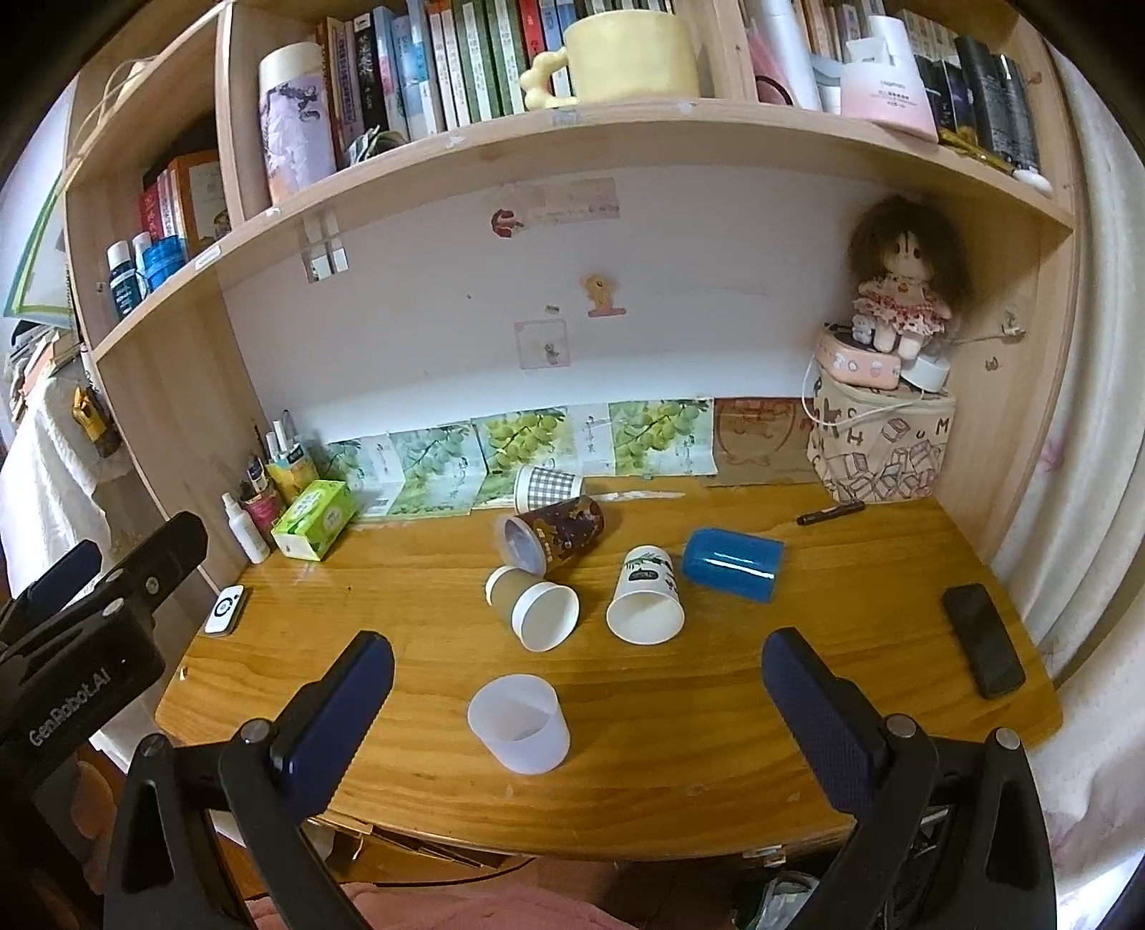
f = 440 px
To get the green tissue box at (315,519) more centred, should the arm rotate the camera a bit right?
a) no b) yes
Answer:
a) no
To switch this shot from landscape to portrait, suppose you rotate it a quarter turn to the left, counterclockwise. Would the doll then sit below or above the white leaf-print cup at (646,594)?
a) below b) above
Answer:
b) above
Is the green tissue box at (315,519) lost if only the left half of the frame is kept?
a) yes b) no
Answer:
b) no
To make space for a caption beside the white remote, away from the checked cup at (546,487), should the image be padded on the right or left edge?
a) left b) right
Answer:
a) left
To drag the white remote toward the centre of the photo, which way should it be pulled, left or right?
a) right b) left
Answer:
a) right
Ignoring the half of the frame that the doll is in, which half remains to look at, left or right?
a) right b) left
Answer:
b) left
